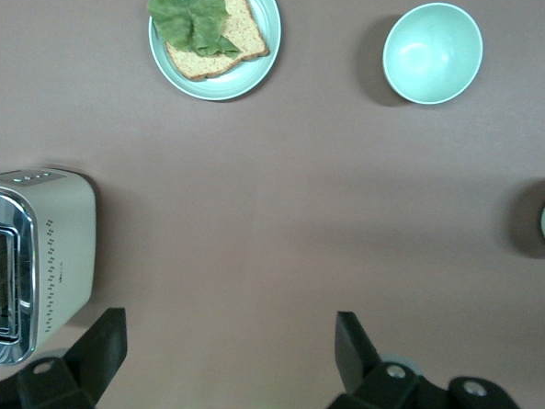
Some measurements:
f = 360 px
> How far is the toaster near <20, 255> beyond where the jaws currently end, along the gripper axis? Answer in cm. Leave out the unit.
28.7
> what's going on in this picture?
a robot gripper is over a gray surface with a toaster, an empty mint bowl, and a plate holding bread topped with a green leaf.
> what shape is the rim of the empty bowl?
round
> Lateral shift needed to align the end effector with the toaster near <20, 255>? Answer in cm.
29.0 left
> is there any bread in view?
yes, there's a slice of bread on a plate.
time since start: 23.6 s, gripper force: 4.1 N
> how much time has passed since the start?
23.6 s
